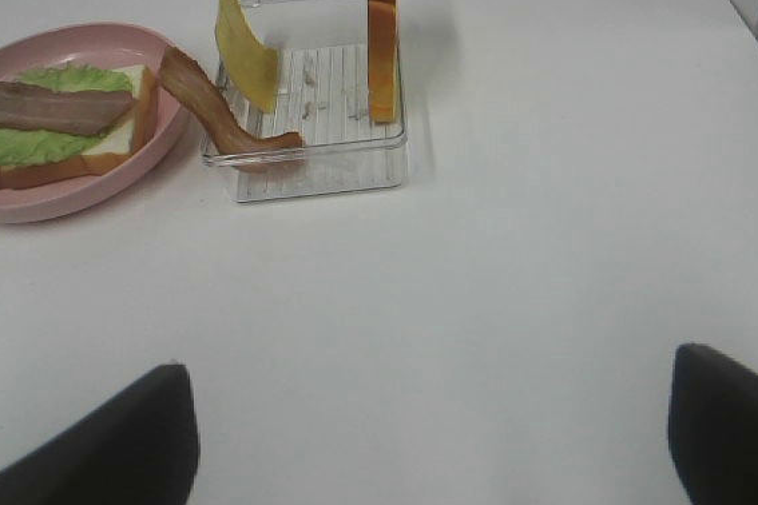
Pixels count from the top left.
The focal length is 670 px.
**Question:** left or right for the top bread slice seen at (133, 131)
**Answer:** left

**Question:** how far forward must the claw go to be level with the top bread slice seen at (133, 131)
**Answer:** ~38.2 cm

